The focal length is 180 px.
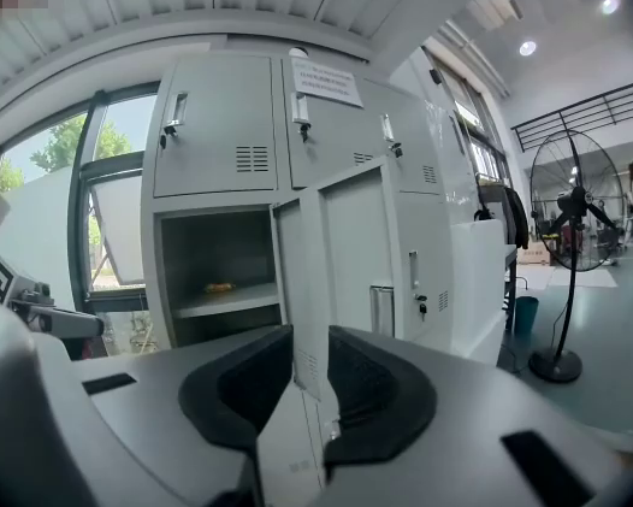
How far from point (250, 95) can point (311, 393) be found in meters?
0.719

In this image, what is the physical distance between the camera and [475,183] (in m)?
1.619

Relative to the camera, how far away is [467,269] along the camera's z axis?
58.9cm

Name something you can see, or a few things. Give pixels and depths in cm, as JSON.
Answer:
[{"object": "door", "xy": [344, 248], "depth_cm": 25.4}]

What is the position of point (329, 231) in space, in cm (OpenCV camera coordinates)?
(1.9, -3.2, 26.9)

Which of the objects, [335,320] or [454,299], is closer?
[335,320]

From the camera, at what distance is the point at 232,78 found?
0.312 metres

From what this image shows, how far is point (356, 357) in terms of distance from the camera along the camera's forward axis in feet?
0.276

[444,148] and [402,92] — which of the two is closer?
[402,92]

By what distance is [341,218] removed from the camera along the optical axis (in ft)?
0.823

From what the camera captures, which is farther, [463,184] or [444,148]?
[463,184]

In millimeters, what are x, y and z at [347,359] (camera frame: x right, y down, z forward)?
(17, 57, 91)

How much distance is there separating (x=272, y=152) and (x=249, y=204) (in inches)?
5.09

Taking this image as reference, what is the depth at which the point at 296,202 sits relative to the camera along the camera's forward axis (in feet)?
1.020

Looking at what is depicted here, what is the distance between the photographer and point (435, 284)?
1.816 feet

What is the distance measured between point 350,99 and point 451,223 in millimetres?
619

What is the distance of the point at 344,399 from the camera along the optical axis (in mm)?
89

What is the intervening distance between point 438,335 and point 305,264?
0.609m
